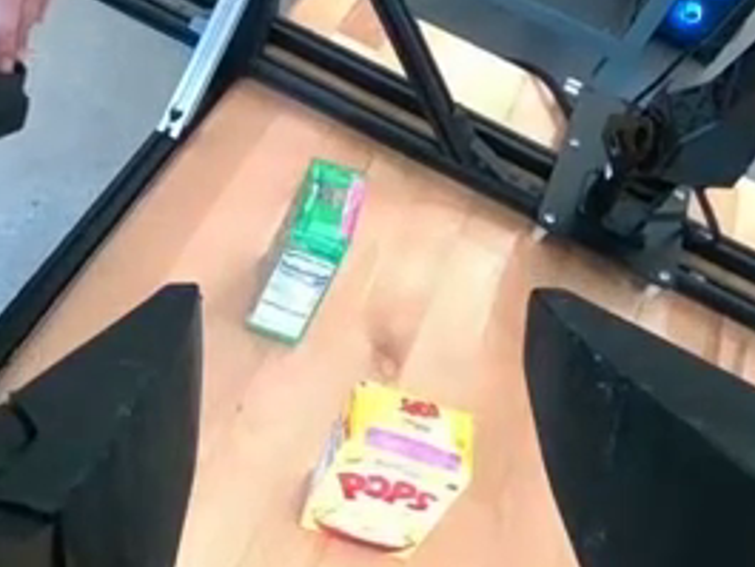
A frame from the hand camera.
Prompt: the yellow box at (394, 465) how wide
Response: ~3.1 in

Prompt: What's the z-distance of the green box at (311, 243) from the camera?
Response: ~23.3 in

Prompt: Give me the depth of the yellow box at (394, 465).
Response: ~20.2 in

